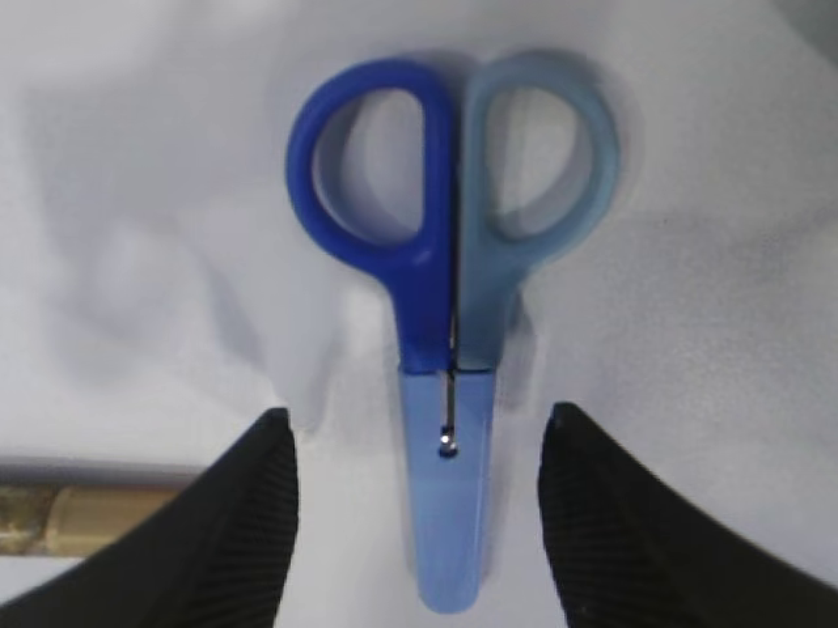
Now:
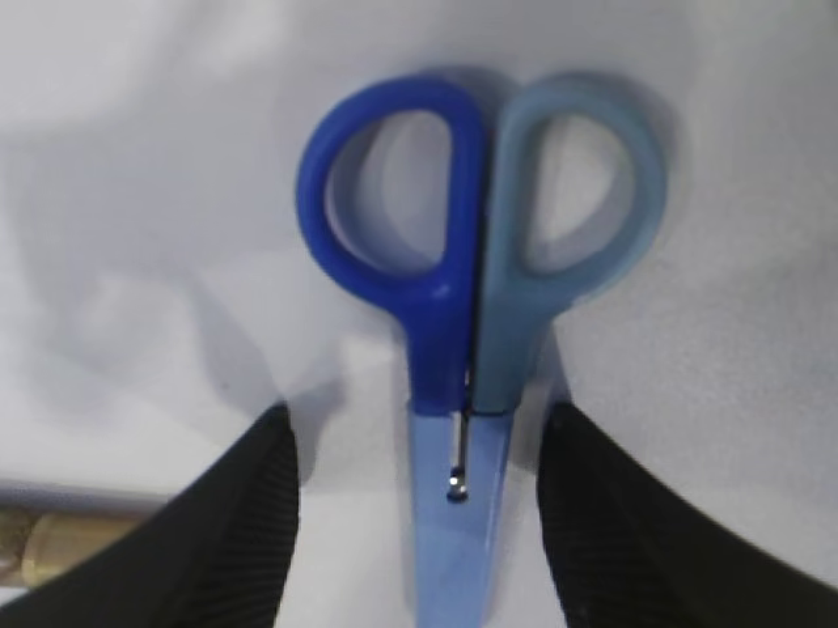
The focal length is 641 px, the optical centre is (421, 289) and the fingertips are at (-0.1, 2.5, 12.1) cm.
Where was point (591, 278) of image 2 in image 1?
[557, 239]
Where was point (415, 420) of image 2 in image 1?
[405, 381]
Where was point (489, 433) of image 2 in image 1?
[474, 390]
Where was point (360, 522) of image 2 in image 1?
[360, 485]
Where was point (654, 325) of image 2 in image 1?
[618, 281]
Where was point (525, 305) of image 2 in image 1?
[499, 267]
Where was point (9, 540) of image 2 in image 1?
[32, 512]
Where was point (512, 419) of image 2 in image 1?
[495, 377]
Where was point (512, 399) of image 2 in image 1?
[493, 357]
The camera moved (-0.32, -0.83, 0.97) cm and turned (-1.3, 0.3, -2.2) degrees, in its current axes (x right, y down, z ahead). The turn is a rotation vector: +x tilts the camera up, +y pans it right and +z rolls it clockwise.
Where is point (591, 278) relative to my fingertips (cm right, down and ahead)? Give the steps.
Same point in image 1: (557, 239)
Lens distortion: small
With the camera's turn undone = (557, 239) rotated by (1.3, -0.3, 2.2) degrees = (556, 230)
Shift in y = 230 - 278 = -48 px
Pixels from centre = 230 - 289 = -59 px
Depth = (focal length * move down - pixels from centre * move ahead) / shift = (641 * (-0.83) - (-59) * 0.97) / (-48) = (-532.03 - (-57.23)) / (-48) = -474.8 / (-48) = 9.9 cm
Right of the camera = (x - centre x) * depth / focal length = (591 - 421) * 9.9 / 641 = 2.6 cm
Down from the camera = (y - centre y) * depth / focal length = (278 - 289) * 9.9 / 641 = -0.2 cm
From the fingertips = (right, down, depth) - fingertips = (2.6, -0.2, 9.9) - (-0.1, 2.5, 12.1) = (2.7, -2.7, -2.2) cm
Is that point where the fingertips would close? no
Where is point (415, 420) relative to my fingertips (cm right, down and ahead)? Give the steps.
Same point in image 1: (405, 381)
Lens distortion: small
With the camera's turn undone = (405, 381) rotated by (1.3, -0.3, 2.2) degrees = (398, 365)
Shift in y = 365 - 420 = -55 px
Pixels from centre = 365 - 289 = 76 px
Depth = (focal length * move down - pixels from centre * move ahead) / shift = (641 * (-0.83) - 76 * 0.97) / (-55) = (-532.03 - 73.72) / (-55) = -605.75 / (-55) = 11.0 cm
Right of the camera = (x - centre x) * depth / focal length = (415 - 421) * 11.0 / 641 = -0.1 cm
Down from the camera = (y - centre y) * depth / focal length = (420 - 289) * 11.0 / 641 = 2.2 cm
From the fingertips = (right, down, depth) - fingertips = (-0.1, 2.2, 11.0) - (-0.1, 2.5, 12.1) = (0.0, -0.3, -1.1) cm
Is that point where the fingertips would close? yes
